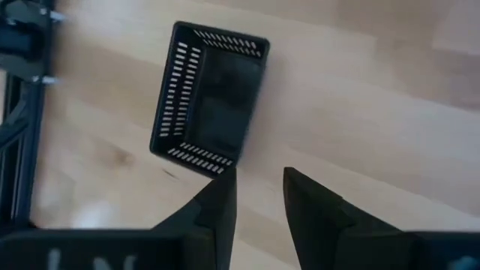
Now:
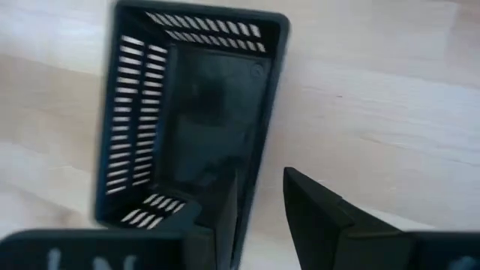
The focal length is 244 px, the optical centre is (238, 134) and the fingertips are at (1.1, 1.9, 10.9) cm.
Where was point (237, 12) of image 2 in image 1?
[243, 35]
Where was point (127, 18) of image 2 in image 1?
[182, 32]
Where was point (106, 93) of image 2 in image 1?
[167, 75]
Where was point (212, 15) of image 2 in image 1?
[230, 35]
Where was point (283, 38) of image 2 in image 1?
[266, 51]
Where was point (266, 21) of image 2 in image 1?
[258, 41]
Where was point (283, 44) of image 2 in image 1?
[266, 55]
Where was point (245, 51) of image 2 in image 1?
[249, 55]
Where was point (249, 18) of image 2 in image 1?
[248, 39]
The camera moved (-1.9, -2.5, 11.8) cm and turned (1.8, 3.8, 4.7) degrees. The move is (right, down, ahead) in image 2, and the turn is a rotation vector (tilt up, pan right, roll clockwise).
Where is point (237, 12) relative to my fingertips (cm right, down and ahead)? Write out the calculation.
In image 1: (243, 35)
Lens distortion: small
Without the rotation = (243, 35) rotated by (-1.8, -3.8, -4.7) degrees = (219, 44)
Shift in y = 44 - 12 = 32 px
Pixels from centre = 44 - 134 = -90 px
Depth = (focal length * move down - pixels from centre * move ahead) / shift = (244 * (-2.5) - (-90) * 11.8) / 32 = (-610 - (-1062)) / 32 = 452 / 32 = 14.1 cm
Right of the camera = (x - centre x) * depth / focal length = (237 - 238) * 14.1 / 244 = -0.1 cm
Down from the camera = (y - centre y) * depth / focal length = (12 - 134) * 14.1 / 244 = -7.0 cm
From the fingertips = (right, down, depth) - fingertips = (-0.1, -7.0, 14.1) - (1.1, 1.9, 10.9) = (-1.2, -8.9, 3.2) cm
Is that point where the fingertips would close? no
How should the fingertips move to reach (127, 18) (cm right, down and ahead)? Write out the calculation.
In image 1: (182, 32)
Lens distortion: small
Without the rotation = (182, 32) rotated by (-1.8, -3.8, -4.7) degrees = (158, 45)
Shift in x = 158 - 127 = 31 px
Pixels from centre = 158 - 238 = -80 px
Depth = (focal length * move right - pixels from centre * move ahead) / shift = (244 * (-1.9) - (-80) * 11.8) / 31 = (-463.6 - (-944)) / 31 = 480.4 / 31 = 15.5 cm
Right of the camera: about -7.2 cm
Down from the camera: about -7.5 cm
From the fingertips = (right, down, depth) - fingertips = (-7.2, -7.5, 15.5) - (1.1, 1.9, 10.9) = (-8.3, -9.4, 4.6) cm
Is that point where the fingertips would close? no
